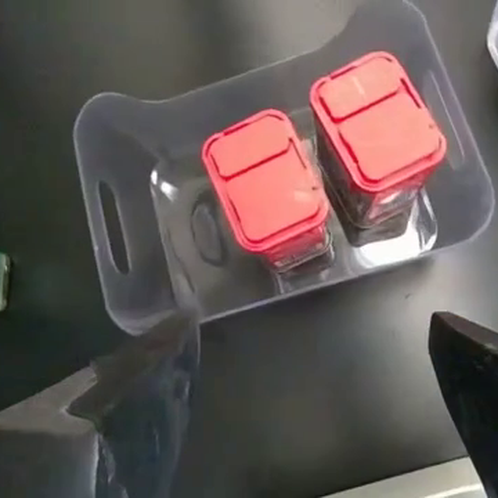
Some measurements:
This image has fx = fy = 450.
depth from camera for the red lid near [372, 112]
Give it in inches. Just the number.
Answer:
8.9
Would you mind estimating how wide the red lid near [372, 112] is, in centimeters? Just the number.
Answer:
4.9
